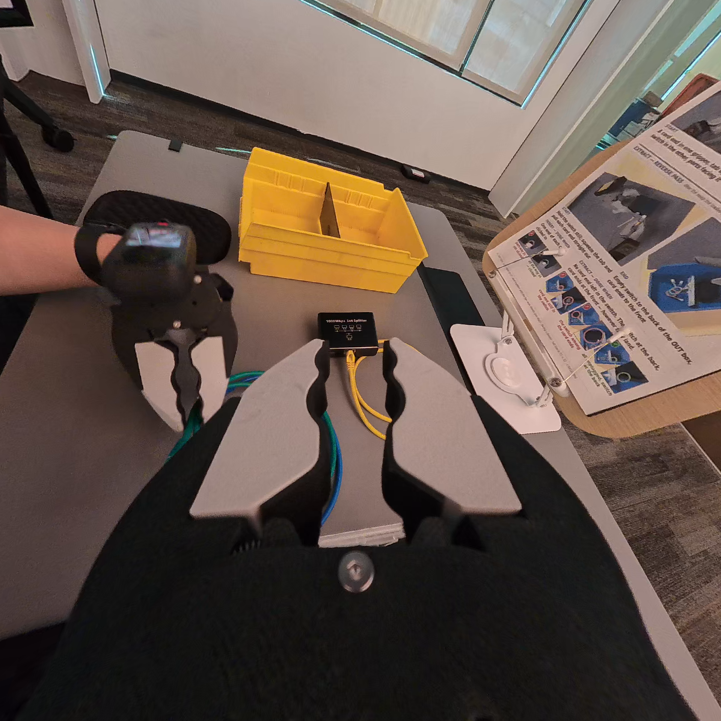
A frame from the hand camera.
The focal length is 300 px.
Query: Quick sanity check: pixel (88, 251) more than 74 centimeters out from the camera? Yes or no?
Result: No.
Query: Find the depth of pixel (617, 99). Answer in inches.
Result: Depth: 99.4 inches.
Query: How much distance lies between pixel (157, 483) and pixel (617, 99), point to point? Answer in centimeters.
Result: ~396.4 centimeters
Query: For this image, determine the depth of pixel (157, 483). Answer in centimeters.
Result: It's roughly 6.8 centimeters from the lens.
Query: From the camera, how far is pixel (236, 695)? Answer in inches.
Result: 1.5 inches.
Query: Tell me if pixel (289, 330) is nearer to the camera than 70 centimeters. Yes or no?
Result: Yes.
